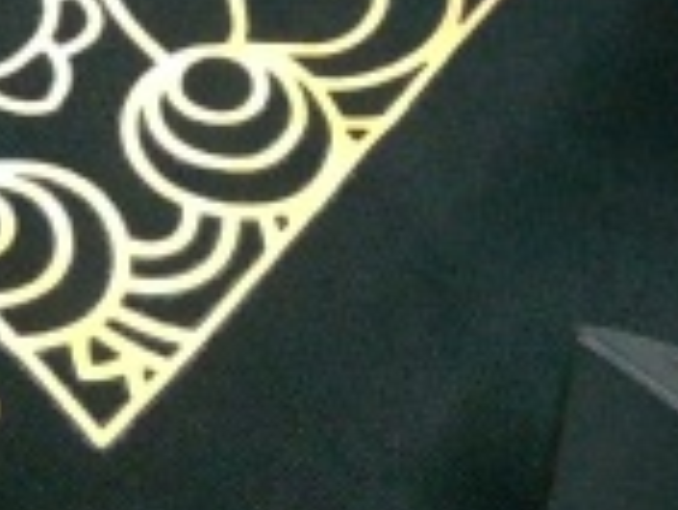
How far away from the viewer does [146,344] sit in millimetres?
110

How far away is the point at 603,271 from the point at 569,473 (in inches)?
1.60

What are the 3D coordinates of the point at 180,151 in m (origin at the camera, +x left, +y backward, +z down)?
(0.019, -0.125, -0.012)

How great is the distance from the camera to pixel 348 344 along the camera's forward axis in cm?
11.5

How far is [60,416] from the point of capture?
10.3 centimetres

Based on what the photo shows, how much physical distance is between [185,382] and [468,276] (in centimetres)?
3.5

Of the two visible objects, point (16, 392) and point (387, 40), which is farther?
point (387, 40)

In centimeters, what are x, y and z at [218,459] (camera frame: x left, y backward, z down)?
(1.2, -10.5, 2.1)

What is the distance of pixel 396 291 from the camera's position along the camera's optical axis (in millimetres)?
121

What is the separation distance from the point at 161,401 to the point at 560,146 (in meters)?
0.060

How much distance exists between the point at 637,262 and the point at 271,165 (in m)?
0.043

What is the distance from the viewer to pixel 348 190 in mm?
127

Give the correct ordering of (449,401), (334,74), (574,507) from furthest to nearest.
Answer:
(334,74) → (449,401) → (574,507)

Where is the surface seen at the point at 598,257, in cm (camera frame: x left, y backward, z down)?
(-2.8, -12.9, 0.0)

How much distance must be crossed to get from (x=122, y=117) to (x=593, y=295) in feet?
0.189

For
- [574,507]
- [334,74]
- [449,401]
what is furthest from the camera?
[334,74]

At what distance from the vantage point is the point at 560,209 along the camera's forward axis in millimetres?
132

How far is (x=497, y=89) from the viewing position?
0.461 feet

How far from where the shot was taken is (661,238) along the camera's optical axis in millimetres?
133

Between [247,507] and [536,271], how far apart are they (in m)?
0.044

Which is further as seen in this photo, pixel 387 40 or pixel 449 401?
pixel 387 40

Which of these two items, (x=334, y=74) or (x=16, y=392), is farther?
(x=334, y=74)

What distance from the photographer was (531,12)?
0.150 m
